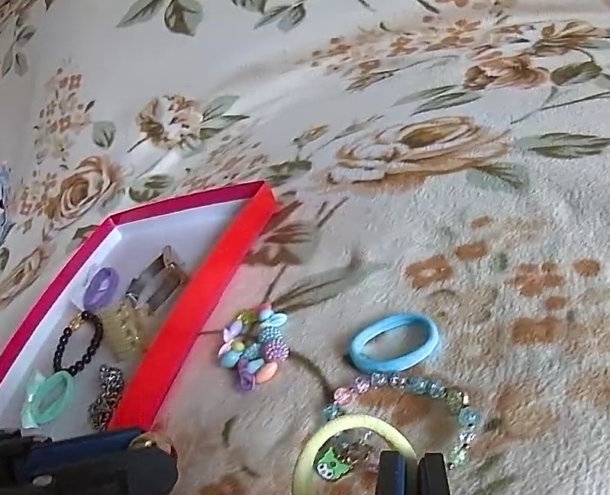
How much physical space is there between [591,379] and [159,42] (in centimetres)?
65.5

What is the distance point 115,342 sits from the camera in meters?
0.306

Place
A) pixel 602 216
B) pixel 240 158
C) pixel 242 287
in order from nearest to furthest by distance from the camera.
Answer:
pixel 602 216 < pixel 242 287 < pixel 240 158

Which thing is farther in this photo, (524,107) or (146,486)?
(524,107)

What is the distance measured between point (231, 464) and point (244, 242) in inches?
7.44

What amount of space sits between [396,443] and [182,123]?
0.595m

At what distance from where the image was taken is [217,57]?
0.594 m

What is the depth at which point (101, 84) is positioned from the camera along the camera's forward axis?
0.638 metres

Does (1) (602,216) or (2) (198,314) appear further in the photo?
(2) (198,314)

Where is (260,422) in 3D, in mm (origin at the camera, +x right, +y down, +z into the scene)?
(-23, 81, 209)

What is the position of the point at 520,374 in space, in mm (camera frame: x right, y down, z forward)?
(85, 49, 167)

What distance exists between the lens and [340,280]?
0.274 meters

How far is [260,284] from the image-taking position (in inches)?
12.32

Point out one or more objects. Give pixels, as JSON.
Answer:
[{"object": "pale yellow elastic hair ring", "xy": [312, 475]}]

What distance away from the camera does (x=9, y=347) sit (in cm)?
36.2

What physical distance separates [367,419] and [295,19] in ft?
1.808

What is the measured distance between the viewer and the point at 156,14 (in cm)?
59.0

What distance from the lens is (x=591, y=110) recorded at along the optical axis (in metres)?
0.312
